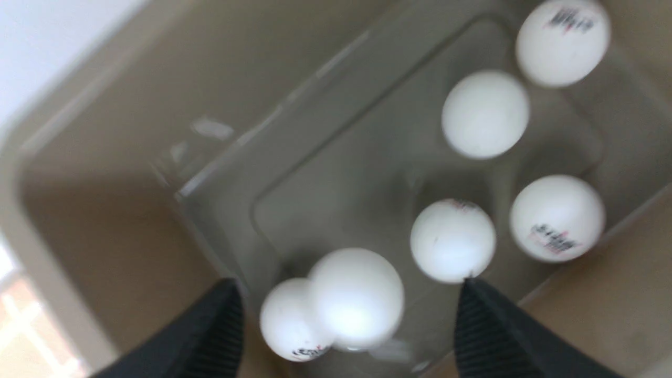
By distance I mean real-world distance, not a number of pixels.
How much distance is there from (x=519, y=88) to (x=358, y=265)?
0.111 meters

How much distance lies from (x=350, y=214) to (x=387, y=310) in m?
0.070

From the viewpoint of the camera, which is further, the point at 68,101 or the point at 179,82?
the point at 179,82

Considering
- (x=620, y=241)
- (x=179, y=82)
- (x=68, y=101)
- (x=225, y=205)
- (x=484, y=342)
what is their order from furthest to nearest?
(x=225, y=205)
(x=620, y=241)
(x=179, y=82)
(x=68, y=101)
(x=484, y=342)

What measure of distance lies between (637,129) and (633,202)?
0.037 meters

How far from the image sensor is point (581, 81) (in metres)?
0.246

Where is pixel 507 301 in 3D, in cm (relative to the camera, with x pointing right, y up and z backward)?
(3.6, -2.3, -10.1)

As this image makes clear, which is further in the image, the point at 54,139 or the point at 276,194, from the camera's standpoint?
the point at 276,194

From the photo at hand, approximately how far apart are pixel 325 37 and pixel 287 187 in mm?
83

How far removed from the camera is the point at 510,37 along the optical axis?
252mm

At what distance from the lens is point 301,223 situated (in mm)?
262

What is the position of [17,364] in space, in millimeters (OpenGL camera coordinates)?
(-190, -101, -281)

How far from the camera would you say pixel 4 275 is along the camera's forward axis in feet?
0.938

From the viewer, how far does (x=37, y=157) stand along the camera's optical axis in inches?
7.47

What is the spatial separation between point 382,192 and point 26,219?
0.534 feet

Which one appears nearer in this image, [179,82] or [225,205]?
[179,82]

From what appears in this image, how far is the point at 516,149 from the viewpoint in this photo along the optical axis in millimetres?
249

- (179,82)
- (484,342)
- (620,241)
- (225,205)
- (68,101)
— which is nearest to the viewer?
(484,342)

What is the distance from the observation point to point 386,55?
0.856 feet

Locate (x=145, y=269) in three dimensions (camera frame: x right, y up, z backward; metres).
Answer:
(-0.091, -0.035, -0.223)

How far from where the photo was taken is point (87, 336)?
18.2 centimetres

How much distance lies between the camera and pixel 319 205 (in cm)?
26.1
